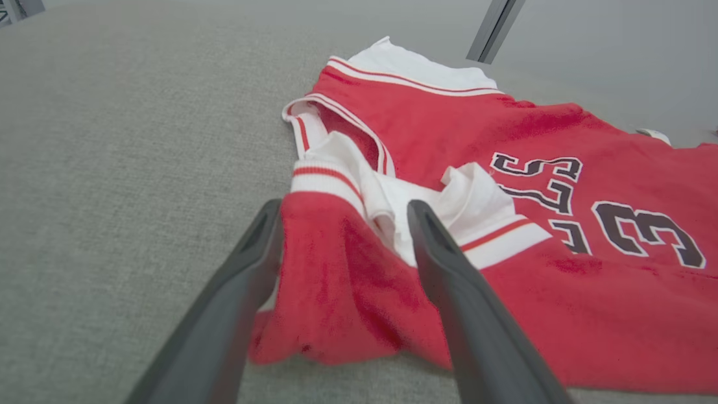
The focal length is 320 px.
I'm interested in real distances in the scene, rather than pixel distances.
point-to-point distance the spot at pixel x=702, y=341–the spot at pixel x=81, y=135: 37 centimeters
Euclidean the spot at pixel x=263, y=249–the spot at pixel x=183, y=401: 4 centimeters
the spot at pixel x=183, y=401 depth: 5 centimeters
